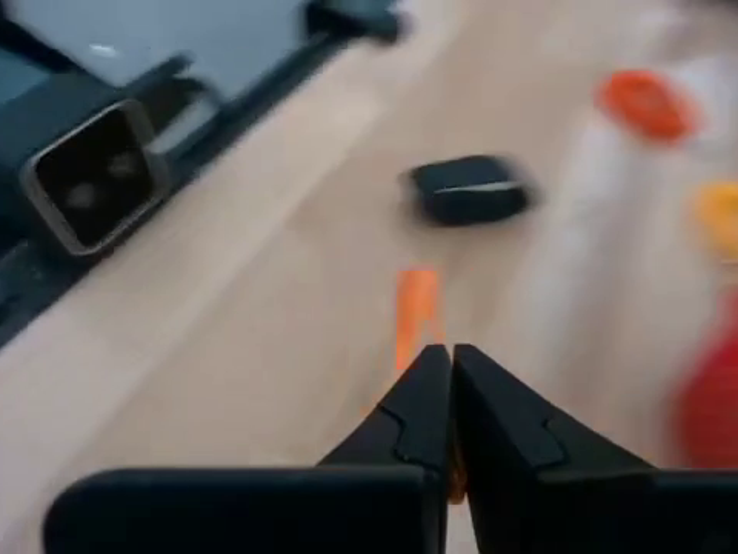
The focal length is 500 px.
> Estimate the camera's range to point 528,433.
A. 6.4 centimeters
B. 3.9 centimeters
A.
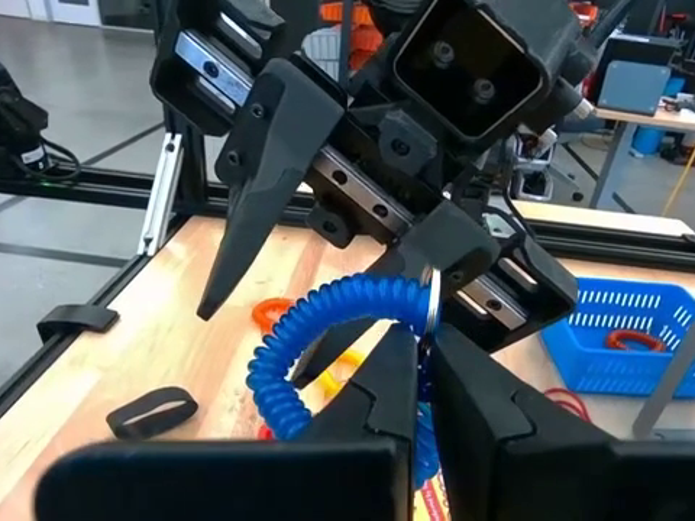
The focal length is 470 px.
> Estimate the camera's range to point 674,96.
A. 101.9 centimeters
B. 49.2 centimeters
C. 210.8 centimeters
C.
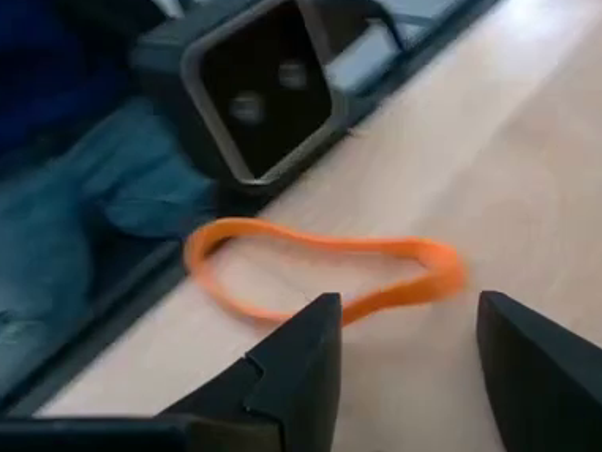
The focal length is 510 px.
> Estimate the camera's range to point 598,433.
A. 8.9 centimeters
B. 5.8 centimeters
B.
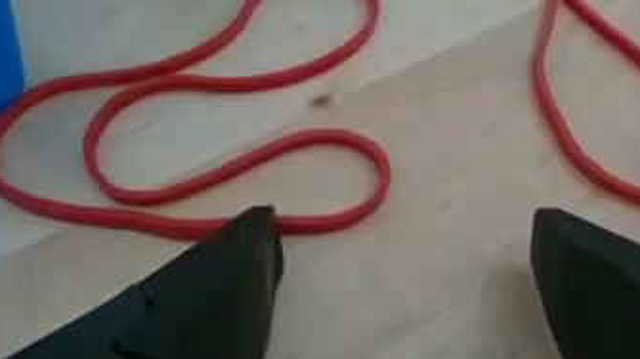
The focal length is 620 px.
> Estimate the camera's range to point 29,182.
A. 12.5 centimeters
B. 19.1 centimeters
A.
